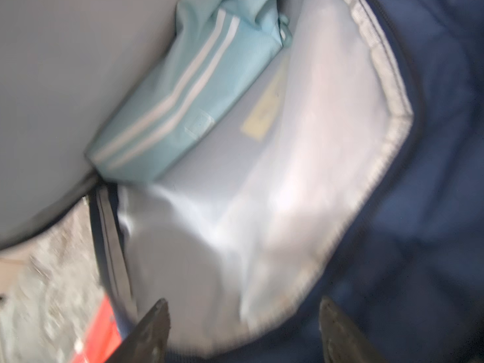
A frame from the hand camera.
For the fingertips to be even with the light-blue striped pouch seen at (189,92), the arm must advance 13.9 cm.
For alignment with the light-blue striped pouch seen at (189,92), the direction of travel is left.
